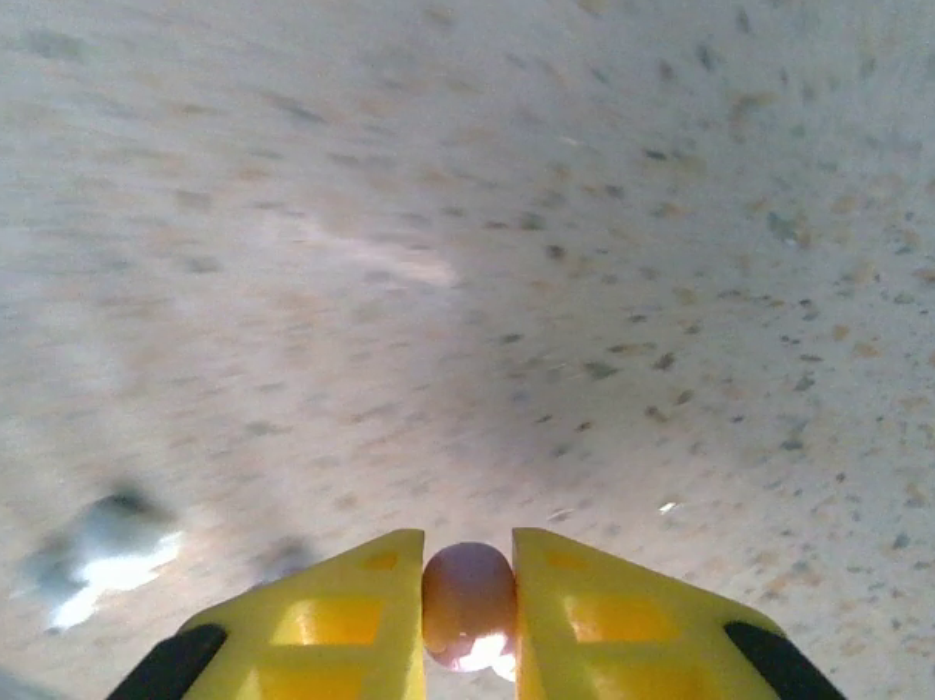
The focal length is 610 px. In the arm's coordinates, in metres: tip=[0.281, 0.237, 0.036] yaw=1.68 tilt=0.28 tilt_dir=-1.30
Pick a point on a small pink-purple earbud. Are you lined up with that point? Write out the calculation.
Small pink-purple earbud: at (469, 605)
Going straight down, the gripper lands at: (471, 560)
Offset right in the image ≈ 0.003 m
Offset up in the image ≈ 0.008 m, ignoring height (the point only appears below the landing spot because of the viewpoint)
Image right, in the arm's axes = (cos(yaw), sin(yaw)) = (cos(1.68), sin(1.68)) = (-0.109, 0.994)
Image up, in the arm's axes = (-sin(yaw), cos(yaw)) = (-0.994, -0.109)
Move = offset right × image right + offset up × image up = 0.003 × (-0.109, 0.994) + 0.008 × (-0.994, -0.109) = (-0.008, 0.002) m
Goal = tip + move = (0.281, 0.237) + (-0.008, 0.002) = (0.273, 0.239) m
Distance to move = √((-0.008)² + 0.002²) = 0.008 m
Lined up (within 0.02 m)? 0.008 < 0.02, so yes
